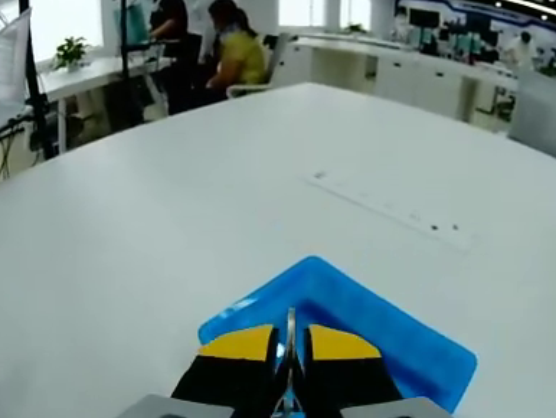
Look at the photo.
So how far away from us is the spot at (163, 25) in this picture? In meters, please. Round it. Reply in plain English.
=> The spot at (163, 25) is at a depth of 1.9 m.
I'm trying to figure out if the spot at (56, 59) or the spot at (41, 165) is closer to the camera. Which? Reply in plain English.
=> Between the spot at (56, 59) and the spot at (41, 165), the one that comes first in depth is the spot at (41, 165).
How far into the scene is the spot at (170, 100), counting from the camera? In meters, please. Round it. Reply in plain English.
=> The spot at (170, 100) lies at roughly 2.2 m from the camera.
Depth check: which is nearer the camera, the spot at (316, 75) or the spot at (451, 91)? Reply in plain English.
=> Between the spot at (316, 75) and the spot at (451, 91), the lens is nearest to the spot at (451, 91).
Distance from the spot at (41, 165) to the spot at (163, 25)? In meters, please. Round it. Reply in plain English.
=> The real-world distance between the spot at (163, 25) and the spot at (41, 165) is approximately 1.9 m.
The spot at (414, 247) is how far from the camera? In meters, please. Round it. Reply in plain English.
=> In this image, the depth of the spot at (414, 247) is roughly 0.3 m.
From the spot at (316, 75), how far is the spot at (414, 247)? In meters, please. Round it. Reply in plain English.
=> The straight-line distance between the spot at (316, 75) and the spot at (414, 247) is 2.9 m.
